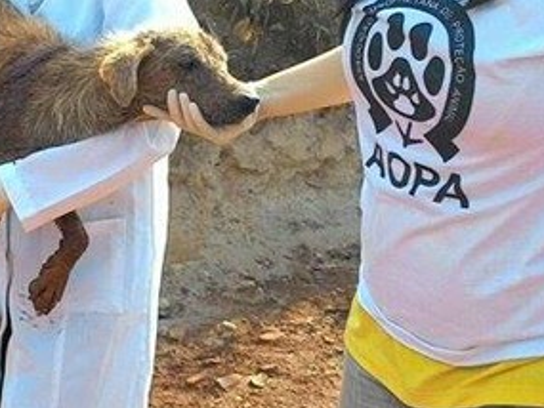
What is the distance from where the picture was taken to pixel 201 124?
2.99m

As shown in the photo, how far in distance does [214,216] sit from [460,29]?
452cm

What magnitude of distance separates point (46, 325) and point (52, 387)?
0.47 feet

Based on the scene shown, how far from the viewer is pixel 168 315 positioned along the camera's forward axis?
6.33 meters

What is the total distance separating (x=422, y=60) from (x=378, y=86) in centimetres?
13

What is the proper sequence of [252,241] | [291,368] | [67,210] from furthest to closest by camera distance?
[252,241] > [291,368] > [67,210]

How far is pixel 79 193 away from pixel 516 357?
108 centimetres

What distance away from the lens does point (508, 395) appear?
241 cm

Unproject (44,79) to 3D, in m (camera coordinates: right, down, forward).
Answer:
(-0.52, -0.28, 3.20)

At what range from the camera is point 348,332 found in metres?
2.81

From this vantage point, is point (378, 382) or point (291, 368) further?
point (291, 368)

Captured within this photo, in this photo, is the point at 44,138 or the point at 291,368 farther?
the point at 291,368

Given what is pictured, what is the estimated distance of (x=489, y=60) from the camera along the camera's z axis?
2.28m

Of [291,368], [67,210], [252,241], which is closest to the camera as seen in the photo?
[67,210]

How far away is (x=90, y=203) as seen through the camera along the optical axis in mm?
3117

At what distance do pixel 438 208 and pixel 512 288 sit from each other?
188mm

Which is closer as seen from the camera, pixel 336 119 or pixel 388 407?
pixel 388 407

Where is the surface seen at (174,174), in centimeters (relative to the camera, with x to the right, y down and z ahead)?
(-46, -14, 668)

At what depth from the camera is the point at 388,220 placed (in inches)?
100

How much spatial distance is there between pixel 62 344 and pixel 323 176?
4142 mm

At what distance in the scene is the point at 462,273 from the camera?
242cm

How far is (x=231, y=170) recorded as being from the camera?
6.87 meters

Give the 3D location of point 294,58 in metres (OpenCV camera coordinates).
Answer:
(0.12, -0.77, 7.43)
